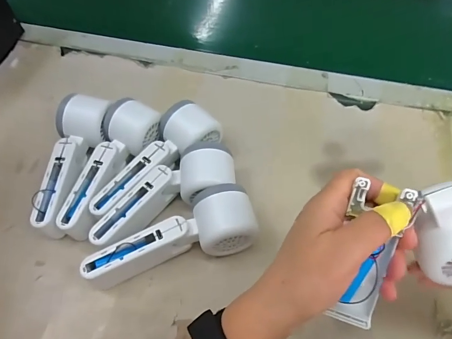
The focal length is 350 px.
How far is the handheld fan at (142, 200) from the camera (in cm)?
36.9
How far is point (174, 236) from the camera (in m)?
0.317
